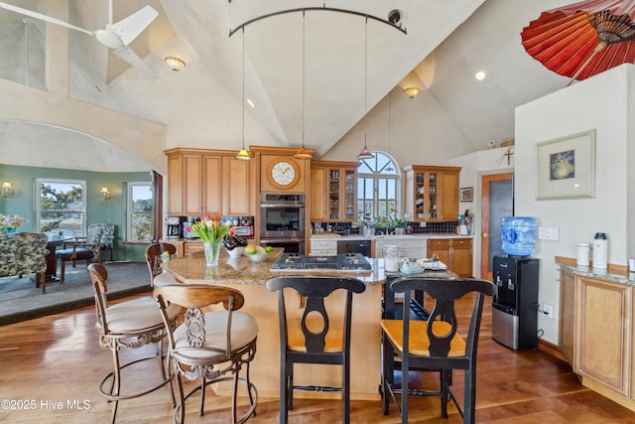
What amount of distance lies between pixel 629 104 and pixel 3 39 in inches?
354

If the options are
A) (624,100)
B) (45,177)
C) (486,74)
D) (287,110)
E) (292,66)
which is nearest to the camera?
(624,100)

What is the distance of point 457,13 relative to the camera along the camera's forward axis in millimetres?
2691

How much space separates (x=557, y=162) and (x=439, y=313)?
2456 millimetres

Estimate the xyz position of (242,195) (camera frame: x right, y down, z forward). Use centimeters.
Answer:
(-139, -31, 491)

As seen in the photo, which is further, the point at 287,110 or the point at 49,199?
the point at 49,199

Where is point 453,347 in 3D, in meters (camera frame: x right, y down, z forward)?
(0.80, 0.79, 1.55)

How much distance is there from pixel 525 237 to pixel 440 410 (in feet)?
6.88

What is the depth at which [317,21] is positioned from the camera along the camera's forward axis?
9.12 feet

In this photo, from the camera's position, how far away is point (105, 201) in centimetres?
702

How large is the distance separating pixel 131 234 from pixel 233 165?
13.9 ft

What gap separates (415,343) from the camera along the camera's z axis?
5.21ft

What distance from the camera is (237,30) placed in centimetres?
297

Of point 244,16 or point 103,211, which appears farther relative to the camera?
point 103,211

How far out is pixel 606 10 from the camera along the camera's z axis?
2.12 meters

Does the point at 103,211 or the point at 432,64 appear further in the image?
the point at 103,211

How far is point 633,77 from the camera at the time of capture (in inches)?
85.9

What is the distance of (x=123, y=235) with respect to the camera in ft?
22.9

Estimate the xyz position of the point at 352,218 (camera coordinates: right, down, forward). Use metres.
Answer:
(0.71, 0.14, 5.36)

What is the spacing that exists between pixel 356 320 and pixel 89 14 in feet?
21.0

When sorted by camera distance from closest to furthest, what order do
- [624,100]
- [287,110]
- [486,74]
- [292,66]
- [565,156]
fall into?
1. [624,100]
2. [565,156]
3. [292,66]
4. [287,110]
5. [486,74]

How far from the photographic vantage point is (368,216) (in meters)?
5.87

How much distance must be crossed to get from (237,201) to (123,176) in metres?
4.29
